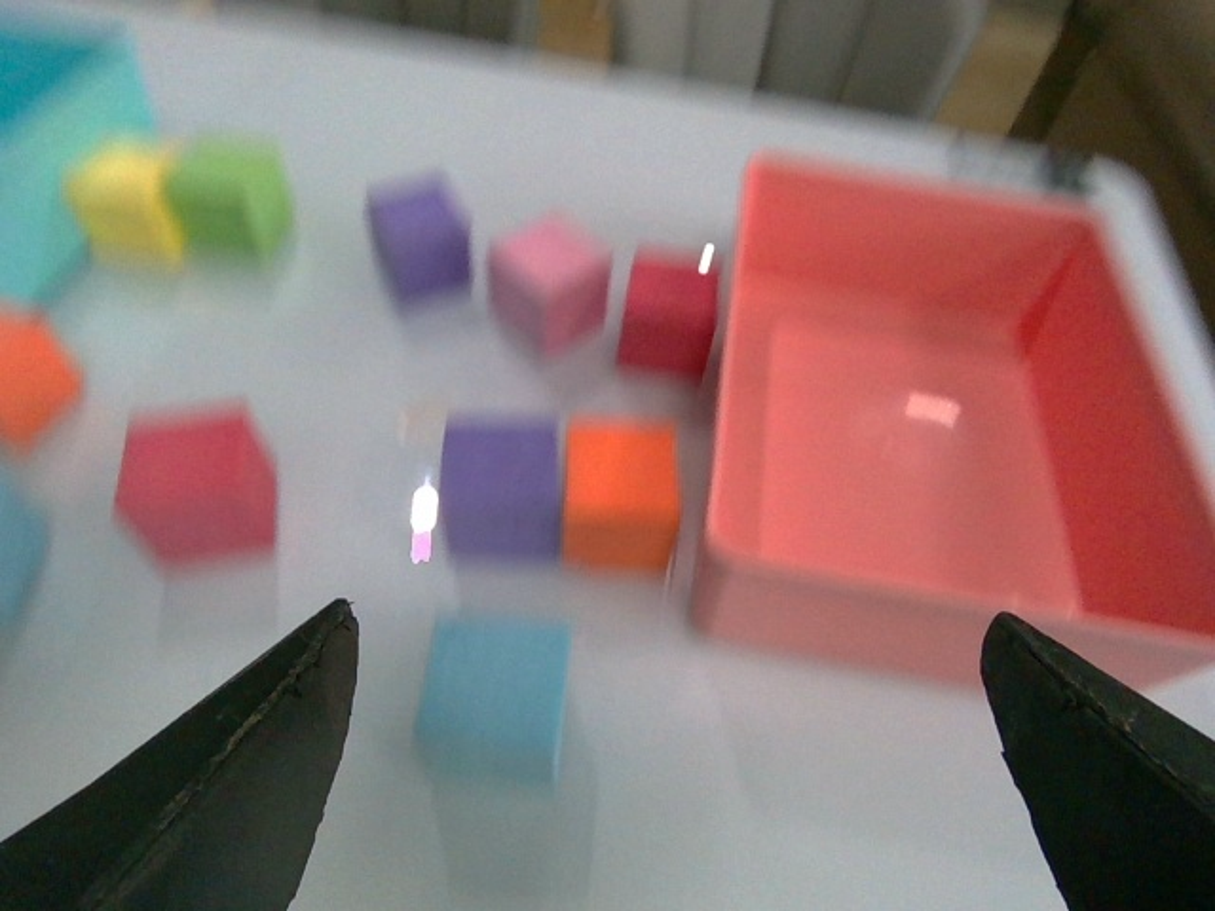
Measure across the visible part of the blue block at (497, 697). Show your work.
Real size: about 5.9 cm
Opposite edges: (424, 690), (564, 704)
Apparent size = sqrt((564 - 424)^2 + (704 - 690)^2) = 141 px
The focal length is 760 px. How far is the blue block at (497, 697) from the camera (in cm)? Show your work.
Depth = focal length * real size / apparent size = 760 * 5.9 / 141 = 31.8 cm
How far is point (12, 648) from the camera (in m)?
0.382
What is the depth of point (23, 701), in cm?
36.6
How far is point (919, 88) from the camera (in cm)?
100.7
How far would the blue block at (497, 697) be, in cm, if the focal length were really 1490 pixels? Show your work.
Depth = focal length * real size / apparent size = 1490 * 5.9 / 141 = 62.3 cm
